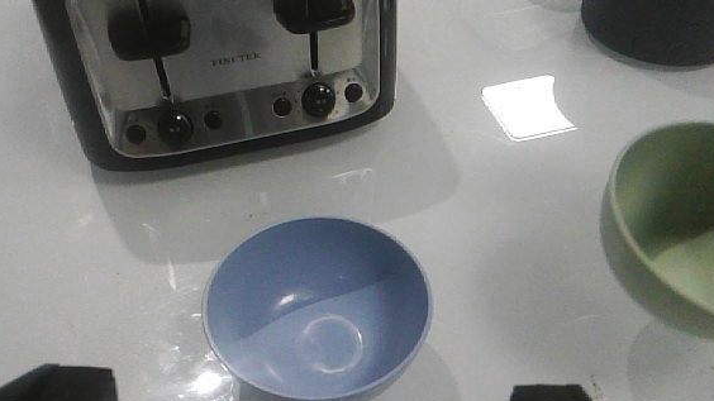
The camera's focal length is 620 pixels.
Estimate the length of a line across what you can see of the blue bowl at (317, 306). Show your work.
Physical size ≈ 13.3 cm
Edge pixels: (204, 309), (429, 309)
Size in the image = 429 − 204 = 225 px
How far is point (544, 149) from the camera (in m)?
0.53
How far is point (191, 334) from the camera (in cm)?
42.3
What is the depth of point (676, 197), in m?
0.38
